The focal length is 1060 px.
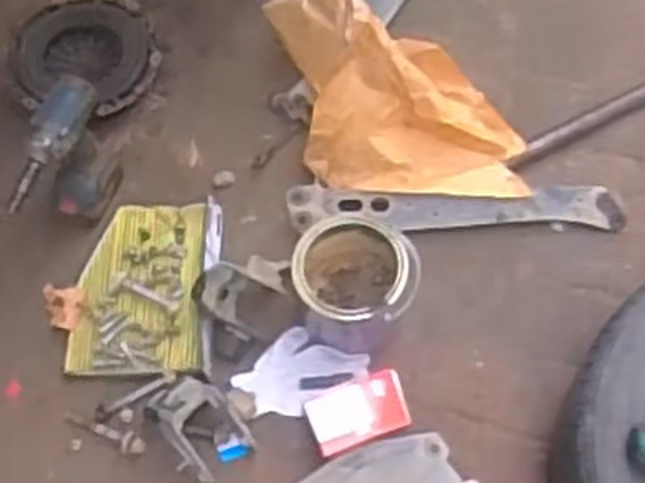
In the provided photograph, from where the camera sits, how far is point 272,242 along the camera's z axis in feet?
5.073

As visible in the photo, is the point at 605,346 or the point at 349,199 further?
the point at 349,199

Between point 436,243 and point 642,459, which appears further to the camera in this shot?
point 436,243

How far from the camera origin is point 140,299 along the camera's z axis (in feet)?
4.861

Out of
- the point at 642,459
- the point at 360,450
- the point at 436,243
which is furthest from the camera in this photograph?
the point at 436,243

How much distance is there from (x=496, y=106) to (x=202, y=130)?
464mm

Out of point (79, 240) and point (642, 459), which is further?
point (79, 240)

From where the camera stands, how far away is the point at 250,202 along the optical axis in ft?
5.140

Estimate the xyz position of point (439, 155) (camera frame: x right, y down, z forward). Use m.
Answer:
(0.165, -0.121, 1.497)

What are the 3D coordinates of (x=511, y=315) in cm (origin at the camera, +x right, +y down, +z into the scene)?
(26.7, 10.5, 151.0)

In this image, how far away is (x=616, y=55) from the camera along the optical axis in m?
1.583

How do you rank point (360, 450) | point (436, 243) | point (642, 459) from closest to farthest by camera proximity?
1. point (642, 459)
2. point (360, 450)
3. point (436, 243)

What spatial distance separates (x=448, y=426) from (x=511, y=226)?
1.003ft

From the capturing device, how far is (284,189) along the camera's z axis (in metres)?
1.543

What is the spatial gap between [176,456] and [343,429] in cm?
22.1

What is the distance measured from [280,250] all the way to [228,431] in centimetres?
27.0

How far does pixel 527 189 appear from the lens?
1.487 metres

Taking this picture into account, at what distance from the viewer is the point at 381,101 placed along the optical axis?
149.2 centimetres

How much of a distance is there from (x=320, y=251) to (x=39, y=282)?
411 millimetres

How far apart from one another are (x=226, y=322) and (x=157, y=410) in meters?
0.158

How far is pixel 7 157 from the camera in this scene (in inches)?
64.58

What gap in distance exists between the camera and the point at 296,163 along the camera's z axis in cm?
154.9

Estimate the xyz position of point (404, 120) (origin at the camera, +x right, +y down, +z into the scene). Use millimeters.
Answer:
(115, -171, 1494)
